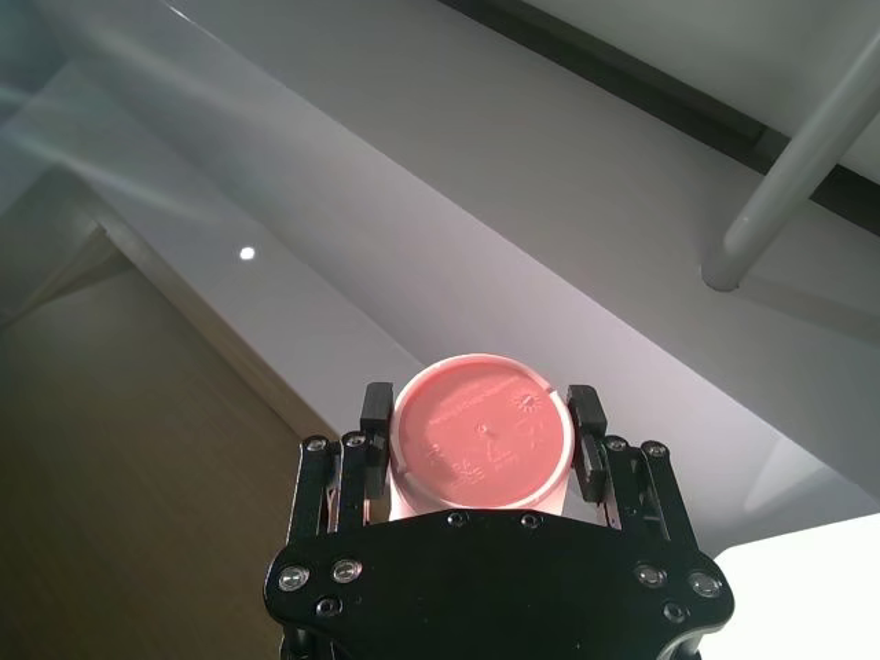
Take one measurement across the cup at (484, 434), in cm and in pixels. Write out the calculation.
True span ≈ 5.4 cm
Endpoints: (391, 438), (573, 431)
Apparent span = √((573 - 391)² + (438 - 431)²) = 182 px
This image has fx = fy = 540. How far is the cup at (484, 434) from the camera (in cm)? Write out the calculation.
Depth = focal length · true span / apparent span = 540 · 5.4 / 182 = 16.0 cm
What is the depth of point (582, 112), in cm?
85.3
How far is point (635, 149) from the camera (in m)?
0.810
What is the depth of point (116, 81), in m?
1.539
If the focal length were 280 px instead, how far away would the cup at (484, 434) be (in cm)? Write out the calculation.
Depth = focal length · true span / apparent span = 280 · 5.4 / 182 = 8.3 cm
